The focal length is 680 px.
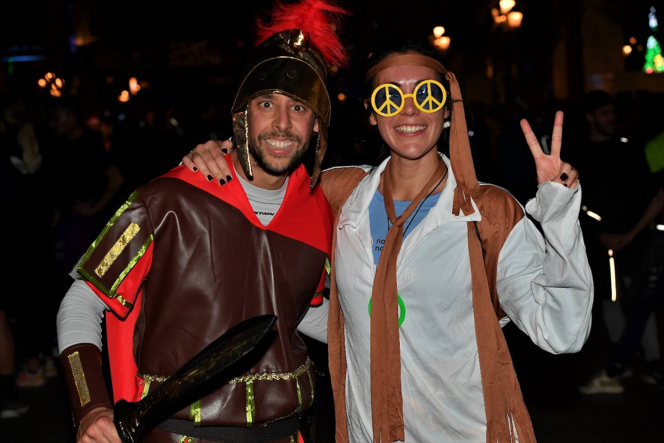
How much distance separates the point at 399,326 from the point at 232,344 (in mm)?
856

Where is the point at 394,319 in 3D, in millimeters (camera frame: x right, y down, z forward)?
(237, 375, 2592)

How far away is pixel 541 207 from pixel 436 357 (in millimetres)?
717

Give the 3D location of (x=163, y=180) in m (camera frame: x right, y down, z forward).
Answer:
(-0.66, -0.16, 2.66)

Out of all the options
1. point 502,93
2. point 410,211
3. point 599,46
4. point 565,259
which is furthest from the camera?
point 502,93

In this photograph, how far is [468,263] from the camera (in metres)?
2.60

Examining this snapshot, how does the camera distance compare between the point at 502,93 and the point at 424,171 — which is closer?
the point at 424,171

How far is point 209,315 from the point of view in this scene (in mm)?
2557

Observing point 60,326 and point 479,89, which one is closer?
point 60,326

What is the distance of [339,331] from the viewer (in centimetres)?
292

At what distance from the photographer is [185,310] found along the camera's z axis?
2555 millimetres

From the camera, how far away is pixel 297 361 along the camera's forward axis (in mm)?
2699

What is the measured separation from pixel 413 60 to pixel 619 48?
46.7 feet

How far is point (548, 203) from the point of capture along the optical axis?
7.38ft

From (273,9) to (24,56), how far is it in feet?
80.0

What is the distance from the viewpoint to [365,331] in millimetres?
2736

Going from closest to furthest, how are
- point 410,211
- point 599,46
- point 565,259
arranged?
point 565,259, point 410,211, point 599,46

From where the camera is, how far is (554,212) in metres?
2.25

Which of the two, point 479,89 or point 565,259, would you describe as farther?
point 479,89

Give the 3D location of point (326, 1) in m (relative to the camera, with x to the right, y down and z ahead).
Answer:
(-0.03, -1.00, 3.09)

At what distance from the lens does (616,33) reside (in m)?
15.2

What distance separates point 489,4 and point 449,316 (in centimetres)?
2025

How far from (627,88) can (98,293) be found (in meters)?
15.1
